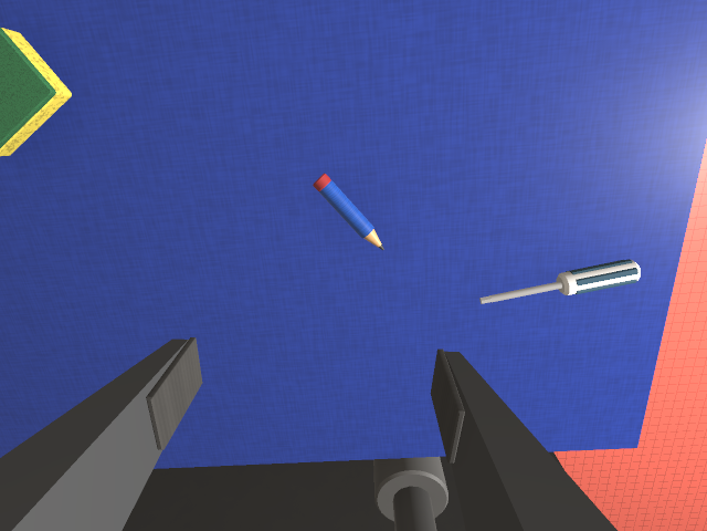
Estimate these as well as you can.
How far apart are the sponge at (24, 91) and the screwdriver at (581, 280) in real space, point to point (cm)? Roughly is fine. 51
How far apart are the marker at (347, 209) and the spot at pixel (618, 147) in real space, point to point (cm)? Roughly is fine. 25
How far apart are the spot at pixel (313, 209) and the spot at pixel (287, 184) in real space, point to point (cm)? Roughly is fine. 3
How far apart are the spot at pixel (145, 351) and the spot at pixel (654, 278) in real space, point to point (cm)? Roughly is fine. 54
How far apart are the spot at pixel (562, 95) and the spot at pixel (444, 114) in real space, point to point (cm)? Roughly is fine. 10
